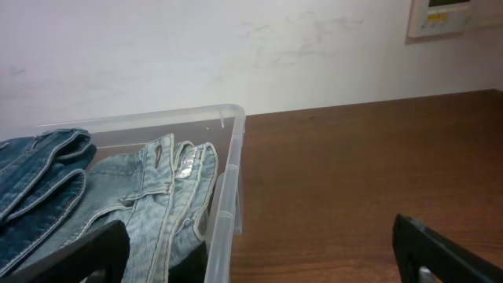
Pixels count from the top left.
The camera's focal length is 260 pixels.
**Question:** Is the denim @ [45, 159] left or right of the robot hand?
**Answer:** The side of the gripper that the denim @ [45, 159] is on is the left.

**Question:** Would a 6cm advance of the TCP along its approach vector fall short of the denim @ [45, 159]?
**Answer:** Yes.

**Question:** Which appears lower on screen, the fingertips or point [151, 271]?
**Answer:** In the photo, point [151, 271] appears lower than the fingertips.

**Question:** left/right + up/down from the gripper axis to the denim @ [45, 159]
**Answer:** The alignment correction needed for the denim @ [45, 159] in the gripper's own frame is 19.7cm to the left and 4.7cm down.

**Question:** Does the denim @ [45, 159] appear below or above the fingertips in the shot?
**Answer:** The denim @ [45, 159] appears above the fingertips in the shot.

